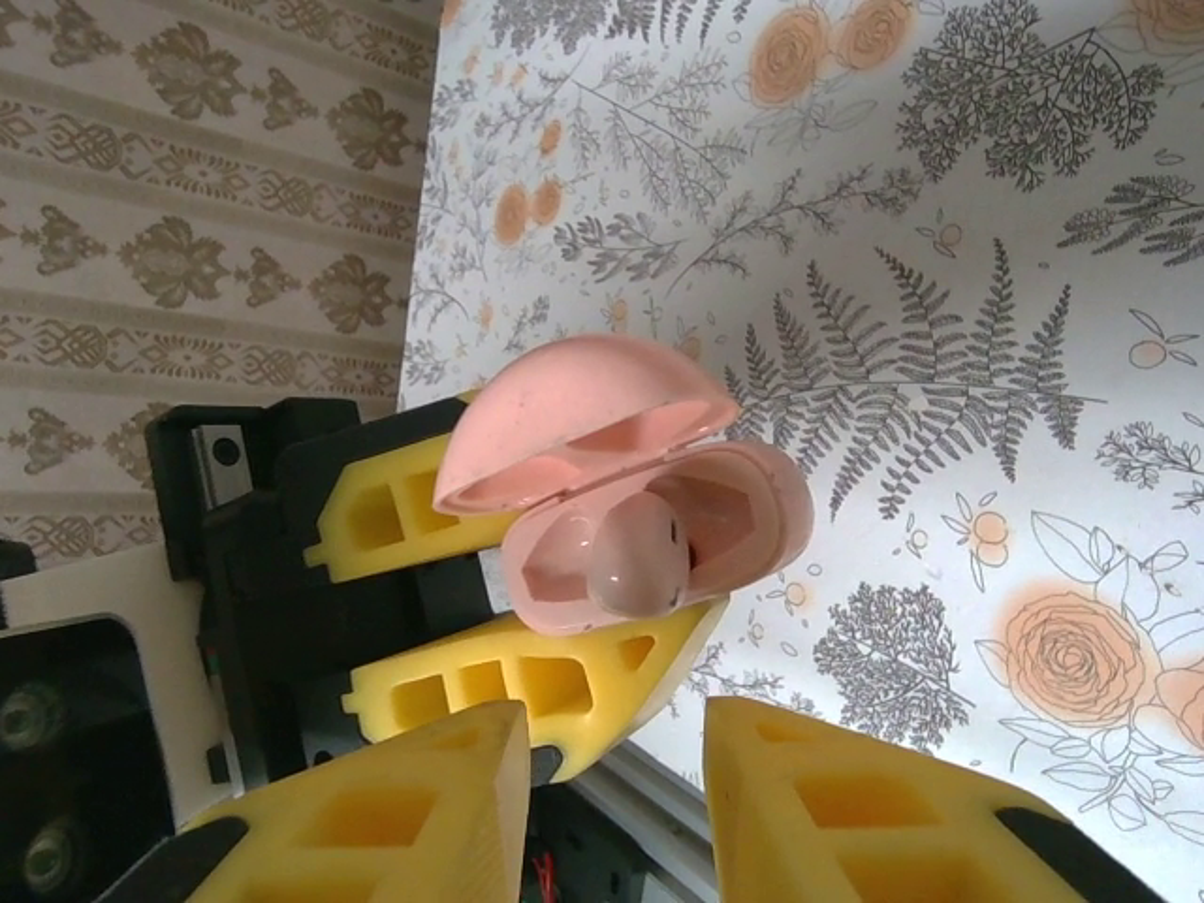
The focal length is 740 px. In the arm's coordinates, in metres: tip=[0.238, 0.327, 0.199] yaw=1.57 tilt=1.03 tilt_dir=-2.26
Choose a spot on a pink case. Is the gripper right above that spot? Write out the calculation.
Pink case: at (749, 505)
Spot straight below the gripper: (1128, 623)
Gap right in the image ≈ 0.010 m (as if seen from straight overhead; perspective puts the point's pixel left of the landing spot)
Gap up in the image ≈ 0.029 m
Image right, in the arm's axes = (cos(yaw), sin(yaw)) = (cos(1.57), sin(1.57)) = (0.001, 1.000)
Image up, in the arm's axes = (-sin(yaw), cos(yaw)) = (-1.000, 0.001)
Move = gap right · image right + gap up · image up = 0.010 · (0.001, 1.000) + 0.029 · (-1.000, 0.001) = (-0.029, 0.010) m
Goal = tip + move = (0.238, 0.327) + (-0.029, 0.010) = (0.209, 0.337) m
Distance to move = √((-0.029)² + 0.010²) = 0.031 m
Lined up (within 0.02 m)? 0.031 ≥ 0.02, so no
